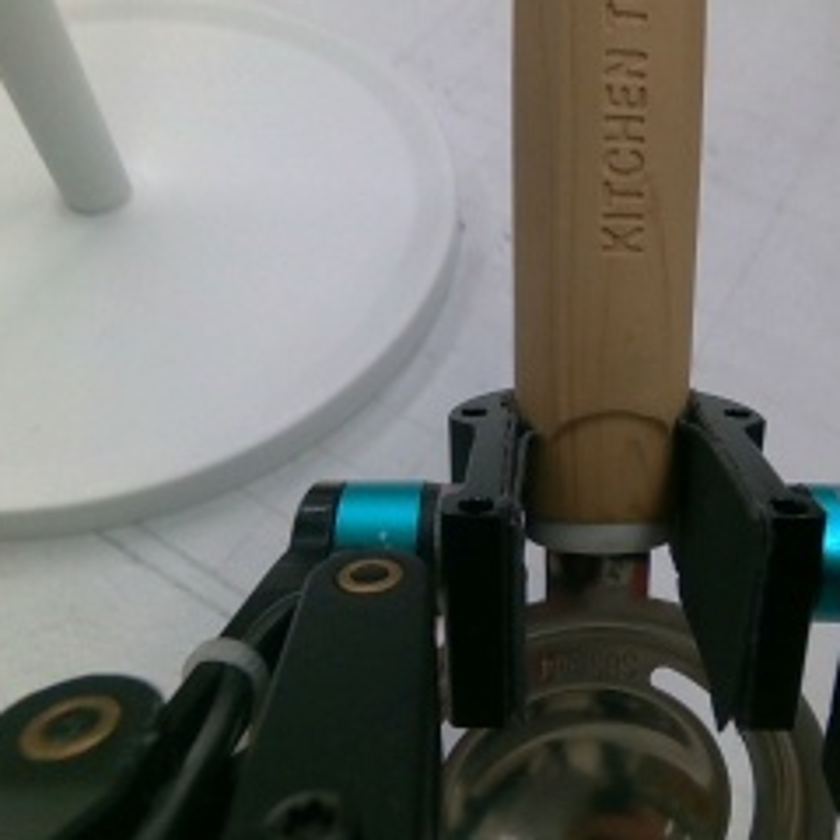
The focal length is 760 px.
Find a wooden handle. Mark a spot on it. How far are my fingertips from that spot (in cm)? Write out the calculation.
Where the fingertips would meet: pixel (590, 470), depth ≈ 11.4 cm
Wooden handle: pixel (610, 54), depth ≈ 8.8 cm
Ahead = object depth − fingertip depth = 8.8 − 11.4 = -2.6 cm
Right of the fingertips ≈ 0.0 cm
Down from the fingertips ≈ -5.0 cm
Total distance = √(ahead² + right² + down²) = √((-2.6)² + 0.0² + (-5.0)²) = 5.6 cm
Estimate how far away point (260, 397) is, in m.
0.189
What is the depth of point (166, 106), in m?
0.246
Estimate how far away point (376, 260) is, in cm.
21.7
